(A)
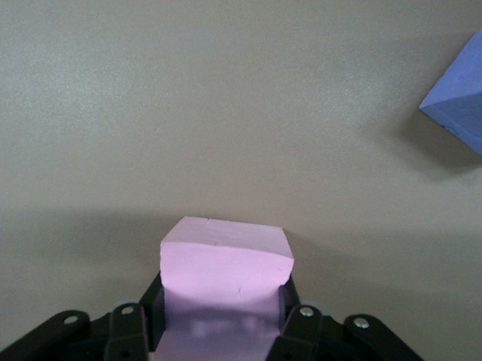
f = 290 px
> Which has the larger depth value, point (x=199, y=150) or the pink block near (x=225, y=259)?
point (x=199, y=150)
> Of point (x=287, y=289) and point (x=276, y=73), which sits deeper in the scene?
point (x=276, y=73)
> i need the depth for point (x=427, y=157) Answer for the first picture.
about 18.2 cm
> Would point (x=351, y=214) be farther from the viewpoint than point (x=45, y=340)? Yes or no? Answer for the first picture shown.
yes
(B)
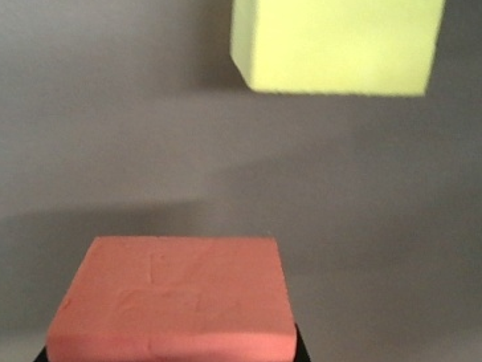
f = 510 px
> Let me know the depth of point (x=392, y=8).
about 15.9 cm
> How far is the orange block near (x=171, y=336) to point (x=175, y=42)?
about 13.1 cm
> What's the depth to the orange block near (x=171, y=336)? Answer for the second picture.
about 12.2 cm
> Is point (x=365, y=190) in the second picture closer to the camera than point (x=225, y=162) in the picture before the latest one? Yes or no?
no
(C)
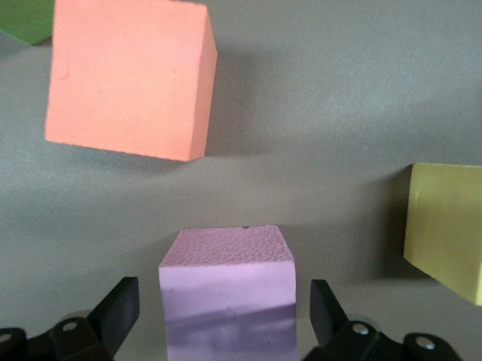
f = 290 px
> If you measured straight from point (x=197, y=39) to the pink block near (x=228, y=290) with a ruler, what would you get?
about 10.6 cm
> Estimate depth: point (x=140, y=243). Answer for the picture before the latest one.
about 16.8 cm
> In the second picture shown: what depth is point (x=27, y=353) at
about 26.5 cm
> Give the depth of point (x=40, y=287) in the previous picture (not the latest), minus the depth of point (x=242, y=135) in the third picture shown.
7.1 cm
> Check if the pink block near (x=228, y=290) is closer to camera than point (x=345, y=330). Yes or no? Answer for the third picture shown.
no
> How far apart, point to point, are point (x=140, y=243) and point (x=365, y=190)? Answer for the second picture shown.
about 12.5 cm
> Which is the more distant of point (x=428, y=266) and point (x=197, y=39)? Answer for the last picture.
point (x=428, y=266)
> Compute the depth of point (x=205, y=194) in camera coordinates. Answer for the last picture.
about 18.2 cm
